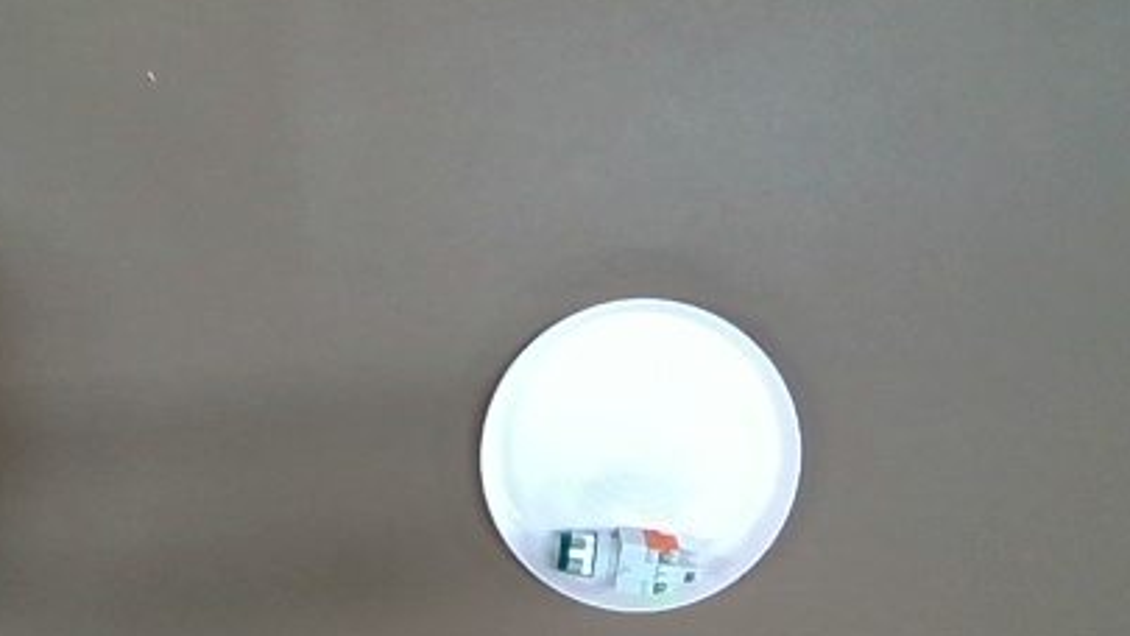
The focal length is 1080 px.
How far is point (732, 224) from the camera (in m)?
0.616
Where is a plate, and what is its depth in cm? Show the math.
Location: (643, 414)
Edge pixels: (481, 456), (799, 456)
Span in the image = 799 - 481 = 318 px
Physical span ~ 18.4 cm
Distance from the camera = focal length * physical span / span in the image = 1080 * 18.4 / 318 = 62.5 cm
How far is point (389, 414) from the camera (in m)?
0.642
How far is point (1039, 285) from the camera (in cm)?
61.5
